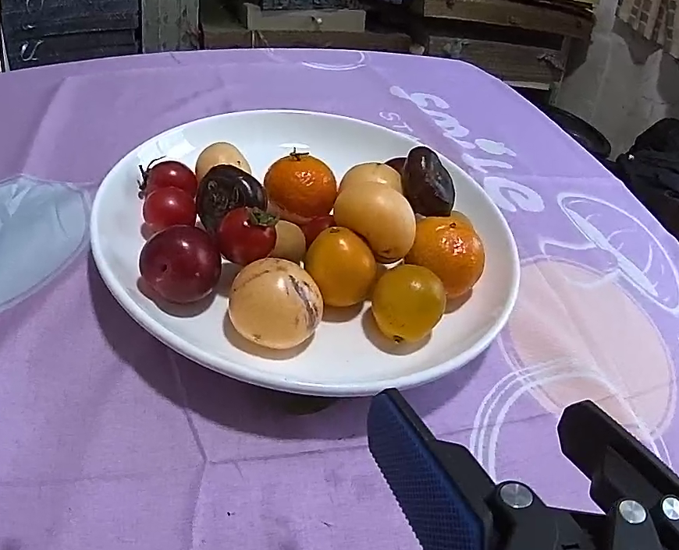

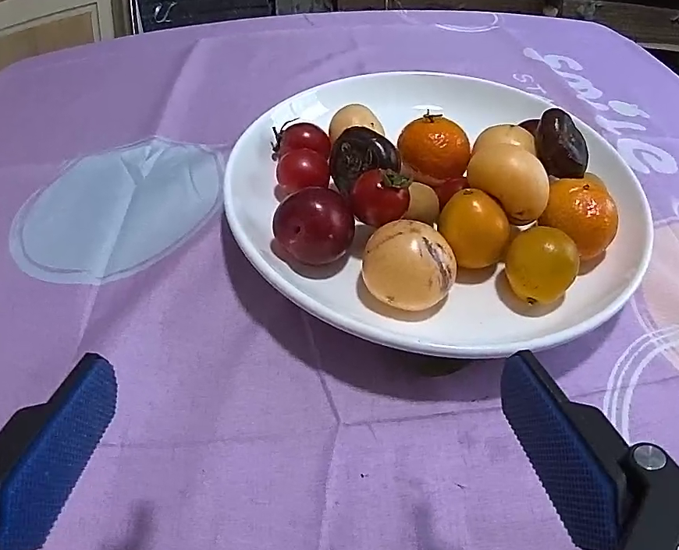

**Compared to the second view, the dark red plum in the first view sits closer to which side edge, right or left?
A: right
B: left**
B

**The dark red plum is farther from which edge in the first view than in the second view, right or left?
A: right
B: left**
A

